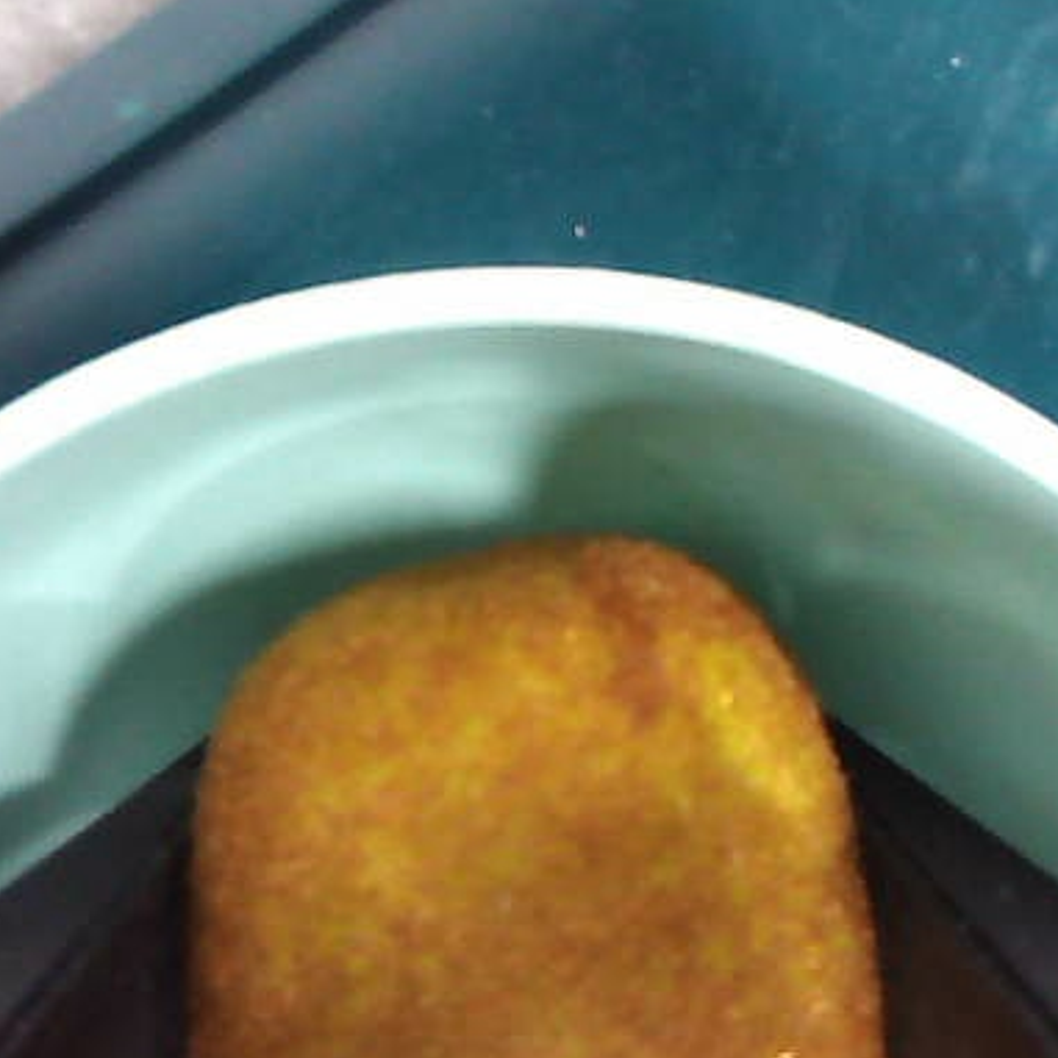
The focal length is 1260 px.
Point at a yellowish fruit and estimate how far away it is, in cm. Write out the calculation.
Location: (537, 848)
Edge pixels: (195, 830), (853, 830)
Size in pixels = 853 - 195 = 658 px
True size ≈ 5.2 cm
Distance from the camera = focal length * true size / size in pixels = 1260 * 5.2 / 658 = 10.0 cm
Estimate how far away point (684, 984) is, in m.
0.091
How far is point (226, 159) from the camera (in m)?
0.136
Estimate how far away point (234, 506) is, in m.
0.109
